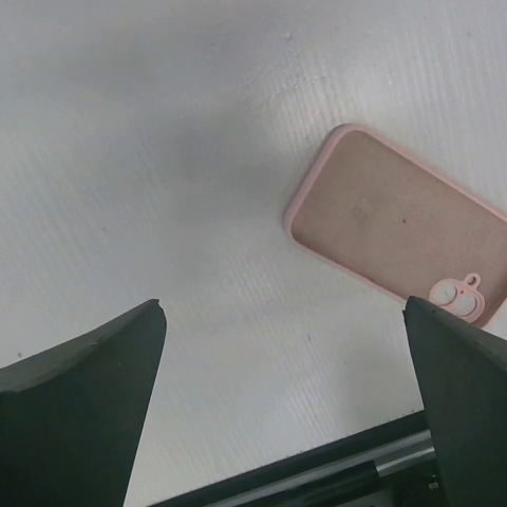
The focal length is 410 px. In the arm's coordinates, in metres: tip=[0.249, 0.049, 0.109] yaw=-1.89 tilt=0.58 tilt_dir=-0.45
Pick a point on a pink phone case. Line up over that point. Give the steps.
Pink phone case: pixel (370, 210)
Spot straight below the gripper: (272, 239)
Offset right in the picture ≈ 0.057 m
Offset up in the picture ≈ 0.016 m
Picture right, in the arm's axes = (cos(yaw), sin(yaw)) = (cos(-1.89), sin(-1.89)) = (-0.314, -0.949)
Picture up, in the arm's axes = (-sin(yaw), cos(yaw)) = (0.949, -0.314)
Move = offset right * picture right + offset up * picture up = 0.057 * (-0.314, -0.949) + 0.016 * (0.949, -0.314) = (-0.003, -0.059) m
Goal = tip + move = (0.249, 0.049) + (-0.003, -0.059) = (0.246, -0.010) m
Distance to move = sqrt((-0.003)^2 + (-0.059)^2) = 0.059 m
Lined up to begin with (within 0.02 m)? 0.059 >= 0.02, so no
